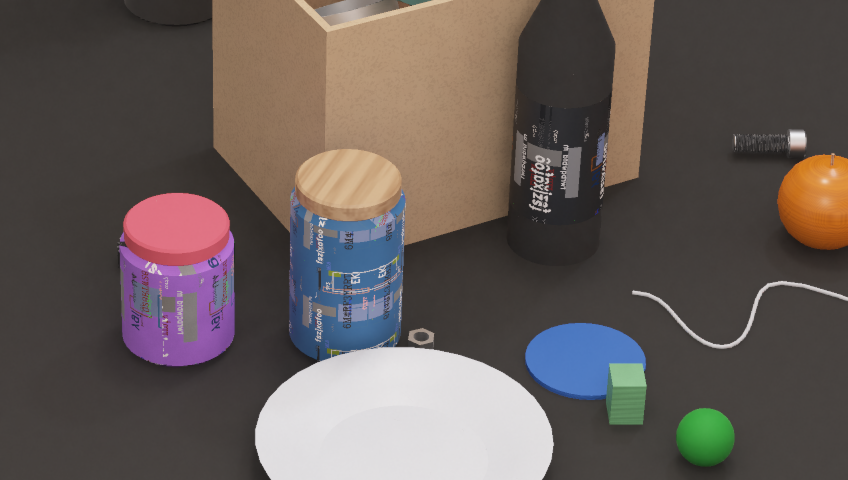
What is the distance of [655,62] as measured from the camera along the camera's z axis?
2.611 m

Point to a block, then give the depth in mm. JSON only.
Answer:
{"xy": [626, 393], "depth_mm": 2162}

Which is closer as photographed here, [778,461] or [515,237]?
[778,461]

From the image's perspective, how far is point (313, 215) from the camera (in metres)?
2.156

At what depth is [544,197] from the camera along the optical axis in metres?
2.309

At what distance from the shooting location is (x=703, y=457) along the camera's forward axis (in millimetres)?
2118

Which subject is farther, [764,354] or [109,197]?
[109,197]

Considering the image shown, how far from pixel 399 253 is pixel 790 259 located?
1.181 feet

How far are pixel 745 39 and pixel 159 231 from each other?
70.5 cm

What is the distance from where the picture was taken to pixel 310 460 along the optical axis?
2.121 metres

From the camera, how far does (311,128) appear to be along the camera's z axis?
2.278 m

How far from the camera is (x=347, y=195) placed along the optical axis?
2.151m

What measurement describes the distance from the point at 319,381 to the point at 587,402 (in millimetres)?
203

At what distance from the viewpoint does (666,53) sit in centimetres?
262.5

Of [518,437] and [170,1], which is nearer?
[518,437]

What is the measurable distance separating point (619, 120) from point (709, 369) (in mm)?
268

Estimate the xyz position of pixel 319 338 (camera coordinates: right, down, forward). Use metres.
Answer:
(-0.079, 0.075, 2.209)

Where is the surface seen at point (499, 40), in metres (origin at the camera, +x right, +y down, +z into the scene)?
(0.060, -0.157, 2.297)
